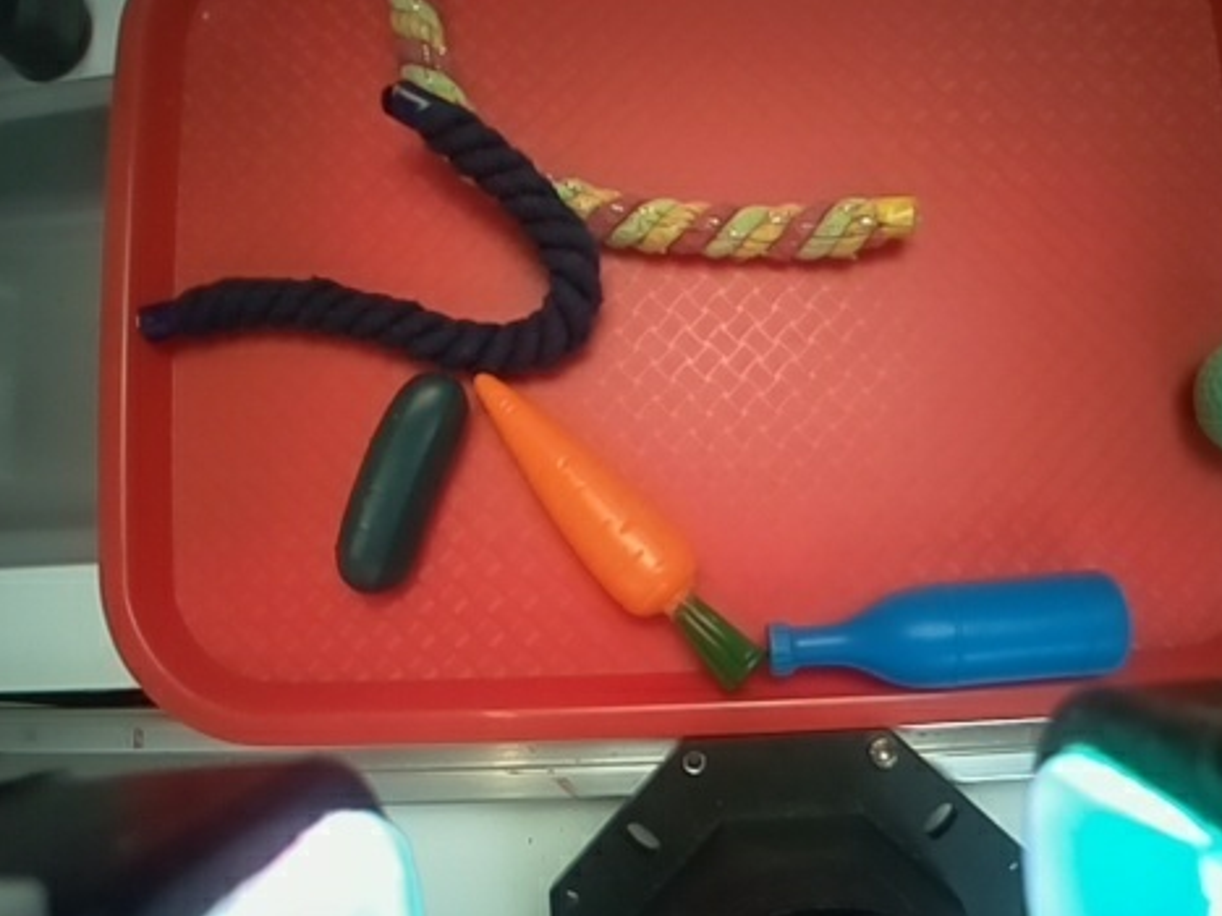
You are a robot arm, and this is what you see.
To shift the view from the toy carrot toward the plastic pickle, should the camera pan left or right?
Left
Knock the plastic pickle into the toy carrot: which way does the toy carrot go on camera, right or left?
Right
